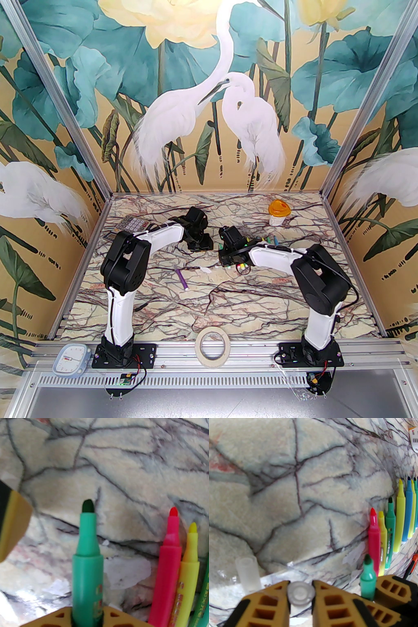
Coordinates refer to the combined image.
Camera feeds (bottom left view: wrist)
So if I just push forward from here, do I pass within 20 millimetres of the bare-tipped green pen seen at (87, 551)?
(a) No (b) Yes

a

